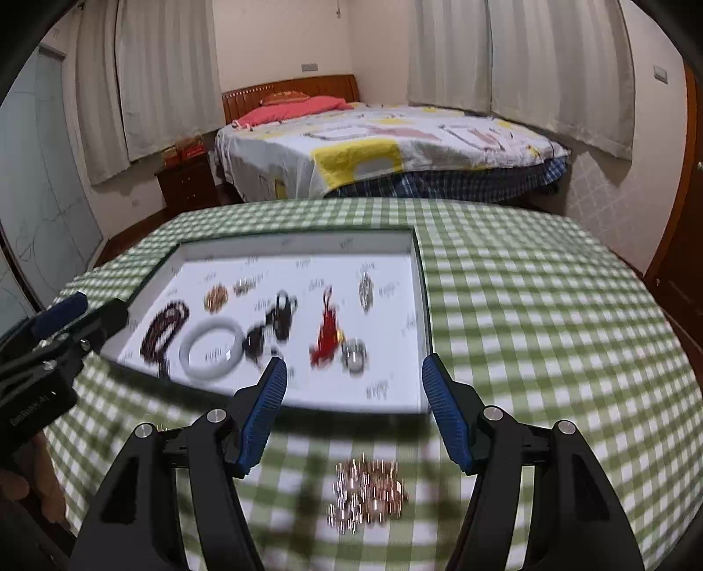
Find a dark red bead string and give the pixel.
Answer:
(165, 327)

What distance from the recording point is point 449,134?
76.6cm

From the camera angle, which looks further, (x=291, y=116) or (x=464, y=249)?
(x=291, y=116)

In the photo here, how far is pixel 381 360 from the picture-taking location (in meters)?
0.208

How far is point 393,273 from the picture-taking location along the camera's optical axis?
0.944 ft

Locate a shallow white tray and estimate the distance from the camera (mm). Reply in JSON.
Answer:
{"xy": [422, 316], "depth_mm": 206}

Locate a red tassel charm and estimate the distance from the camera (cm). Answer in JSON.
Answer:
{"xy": [327, 338], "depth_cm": 21.6}

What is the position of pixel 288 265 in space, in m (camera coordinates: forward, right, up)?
(0.315, -0.080, 0.034)

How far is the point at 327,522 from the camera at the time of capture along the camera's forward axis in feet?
0.389

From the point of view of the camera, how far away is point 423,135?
66.2cm

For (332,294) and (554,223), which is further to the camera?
(554,223)

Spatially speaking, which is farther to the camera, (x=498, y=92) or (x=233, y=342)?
(x=498, y=92)

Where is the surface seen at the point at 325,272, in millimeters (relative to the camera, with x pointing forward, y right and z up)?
(297, -33, 23)

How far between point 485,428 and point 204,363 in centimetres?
22.9

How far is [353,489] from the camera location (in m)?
0.126

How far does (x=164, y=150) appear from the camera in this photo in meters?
1.619

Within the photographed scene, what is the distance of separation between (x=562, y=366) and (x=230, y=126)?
252.1cm

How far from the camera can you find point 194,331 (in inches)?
9.19

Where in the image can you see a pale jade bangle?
(211, 347)

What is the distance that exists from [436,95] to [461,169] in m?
1.360

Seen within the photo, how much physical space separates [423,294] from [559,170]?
1382mm
